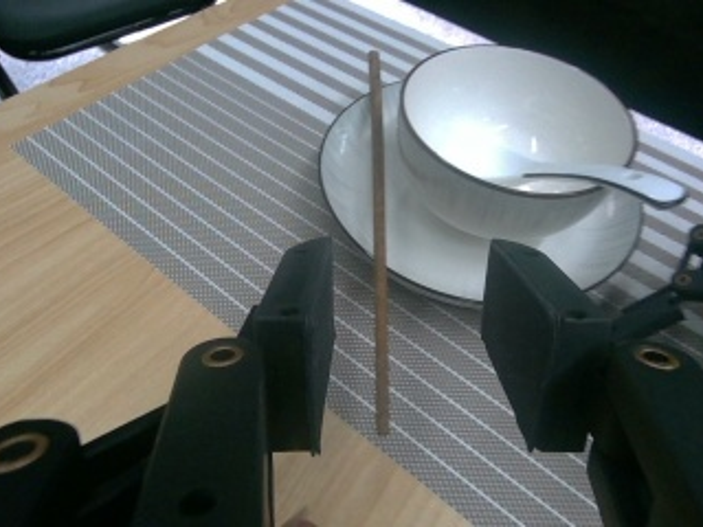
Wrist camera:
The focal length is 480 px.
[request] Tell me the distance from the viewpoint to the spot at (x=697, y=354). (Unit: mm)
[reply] 234 mm
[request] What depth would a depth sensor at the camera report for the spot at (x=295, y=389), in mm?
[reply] 77 mm
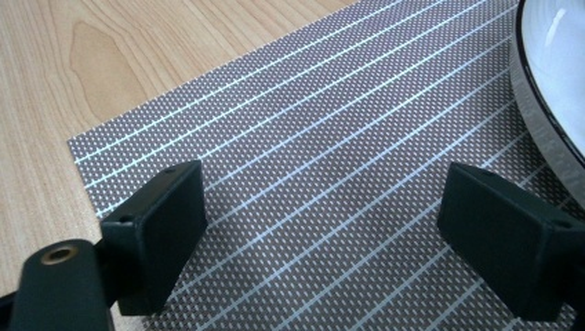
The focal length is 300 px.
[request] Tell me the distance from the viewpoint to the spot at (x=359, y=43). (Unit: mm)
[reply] 143 mm
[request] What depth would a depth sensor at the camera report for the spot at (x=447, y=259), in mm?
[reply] 95 mm
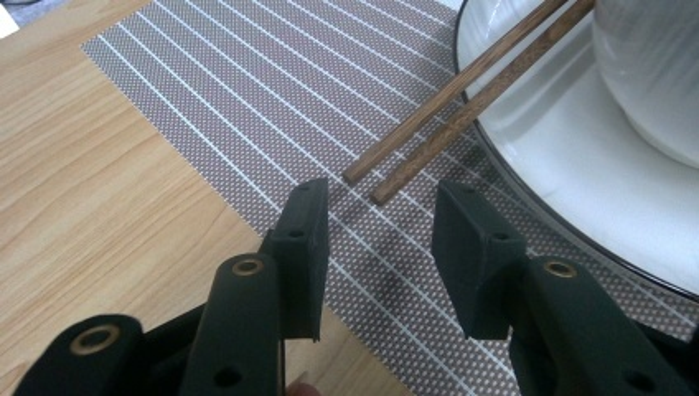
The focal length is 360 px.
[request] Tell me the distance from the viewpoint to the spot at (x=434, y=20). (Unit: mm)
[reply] 184 mm
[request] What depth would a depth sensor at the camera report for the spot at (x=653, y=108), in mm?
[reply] 100 mm
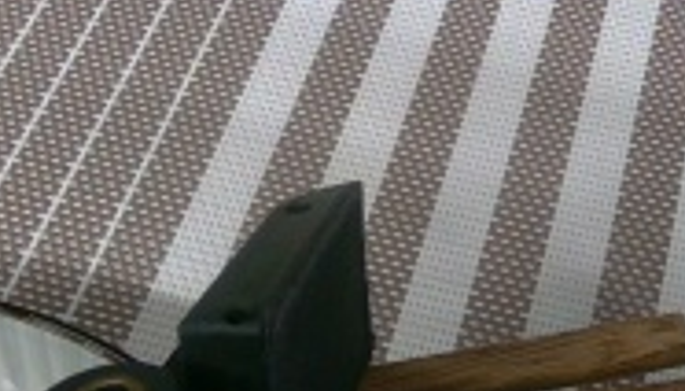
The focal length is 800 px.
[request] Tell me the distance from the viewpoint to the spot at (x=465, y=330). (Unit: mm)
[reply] 142 mm
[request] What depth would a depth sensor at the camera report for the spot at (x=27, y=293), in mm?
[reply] 157 mm
